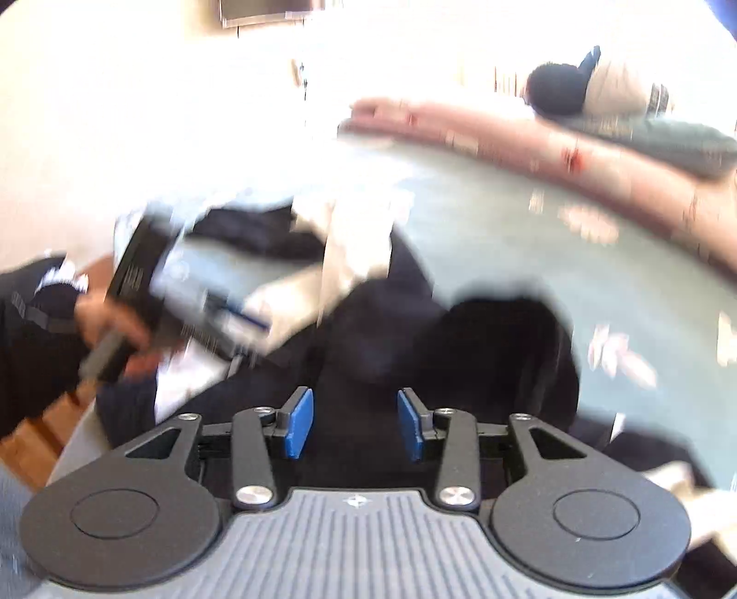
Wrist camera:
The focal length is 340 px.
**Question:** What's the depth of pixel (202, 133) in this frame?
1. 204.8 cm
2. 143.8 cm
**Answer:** 2. 143.8 cm

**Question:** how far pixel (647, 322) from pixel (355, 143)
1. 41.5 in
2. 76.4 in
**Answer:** 1. 41.5 in

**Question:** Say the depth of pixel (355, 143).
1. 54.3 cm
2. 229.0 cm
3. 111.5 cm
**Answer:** 3. 111.5 cm

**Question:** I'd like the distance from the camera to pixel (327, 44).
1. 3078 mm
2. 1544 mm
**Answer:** 2. 1544 mm

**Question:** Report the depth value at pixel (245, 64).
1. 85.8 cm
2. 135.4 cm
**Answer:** 2. 135.4 cm

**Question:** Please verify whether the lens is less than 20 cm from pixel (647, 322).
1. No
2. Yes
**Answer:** 1. No

